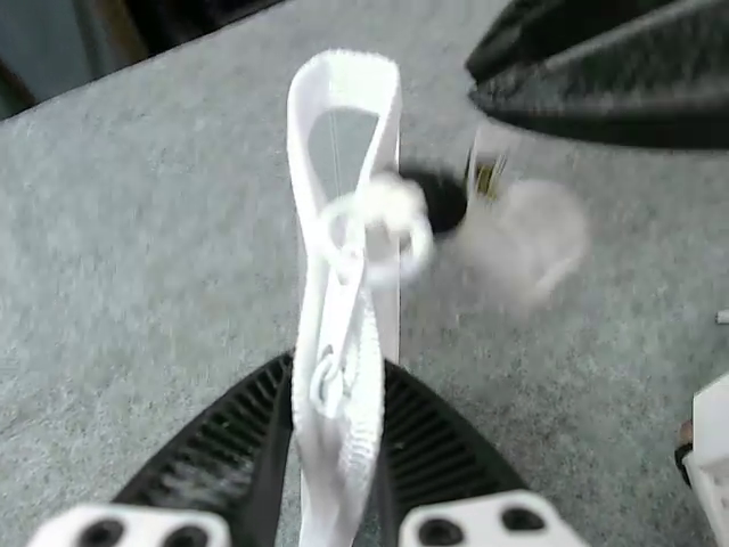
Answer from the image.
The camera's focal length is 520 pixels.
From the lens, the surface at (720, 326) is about 12 in away.
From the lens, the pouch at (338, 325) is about 5 in away.
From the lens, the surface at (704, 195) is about 14 in away.
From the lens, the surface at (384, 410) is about 4 in away.
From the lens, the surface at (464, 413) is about 12 in away.
